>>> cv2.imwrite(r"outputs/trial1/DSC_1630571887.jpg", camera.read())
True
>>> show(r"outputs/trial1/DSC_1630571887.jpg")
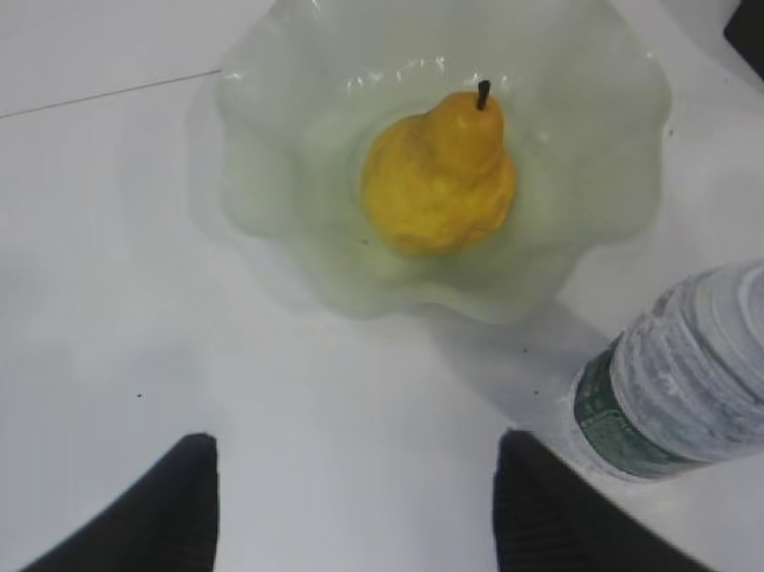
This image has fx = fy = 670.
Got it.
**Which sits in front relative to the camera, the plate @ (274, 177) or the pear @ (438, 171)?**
The pear.

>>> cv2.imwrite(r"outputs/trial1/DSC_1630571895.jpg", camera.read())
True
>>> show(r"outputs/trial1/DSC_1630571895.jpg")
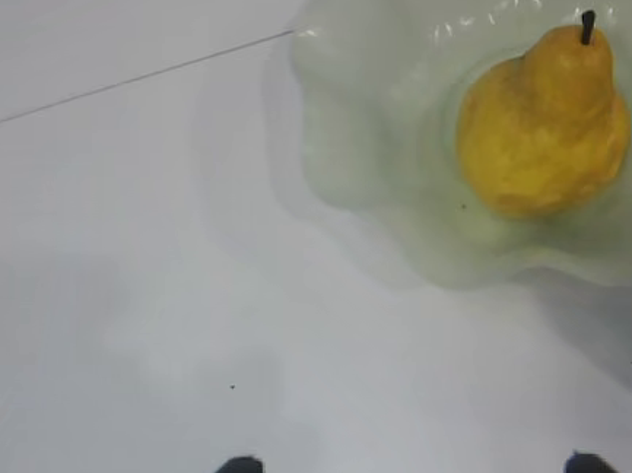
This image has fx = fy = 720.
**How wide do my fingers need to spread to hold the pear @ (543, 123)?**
Around 7.1cm across.

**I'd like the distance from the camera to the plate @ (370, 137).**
34.8cm or so.

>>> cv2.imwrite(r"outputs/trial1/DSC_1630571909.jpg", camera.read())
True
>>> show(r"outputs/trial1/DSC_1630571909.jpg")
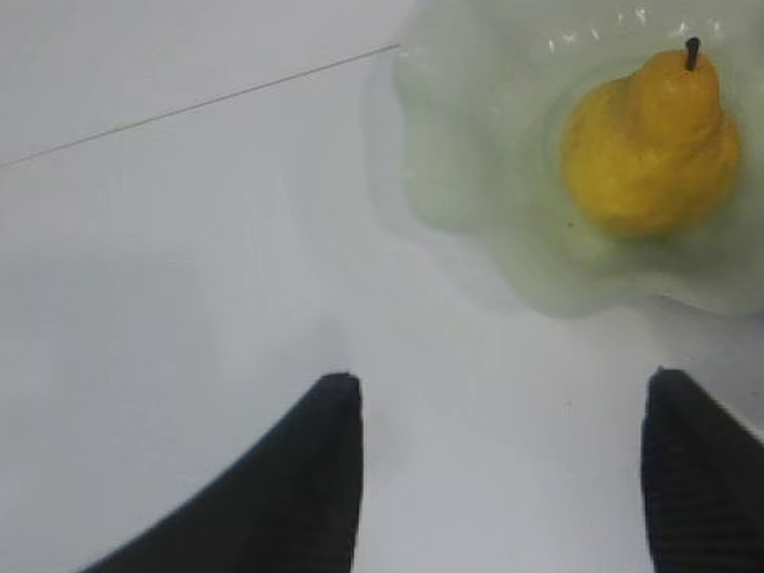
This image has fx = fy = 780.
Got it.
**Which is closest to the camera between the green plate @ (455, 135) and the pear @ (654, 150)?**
I'd say the pear.

